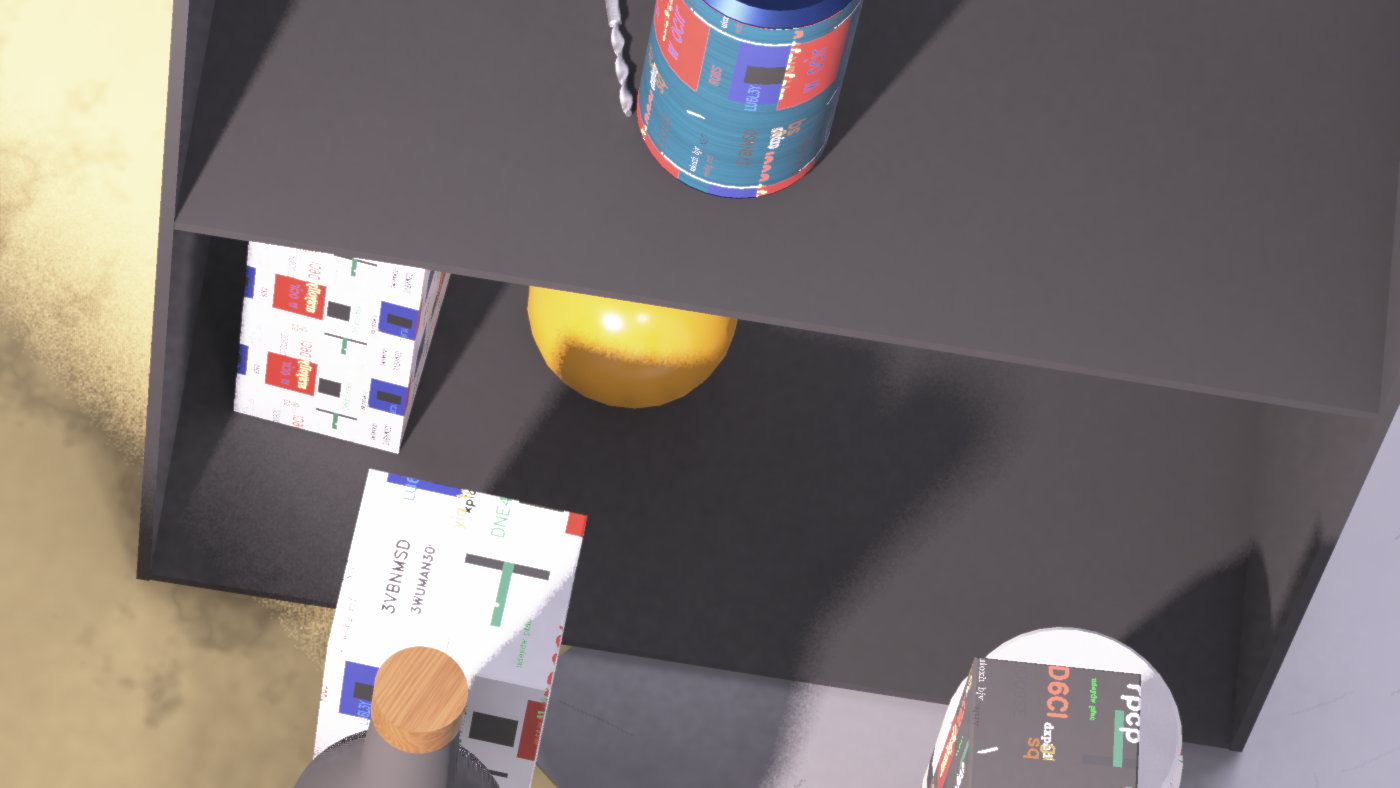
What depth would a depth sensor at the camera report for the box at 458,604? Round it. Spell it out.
Two hundred fourteen centimetres.

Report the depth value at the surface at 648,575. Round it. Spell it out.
Two hundred thirty-six centimetres.

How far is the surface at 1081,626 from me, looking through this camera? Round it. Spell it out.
Two hundred thirty-seven centimetres.

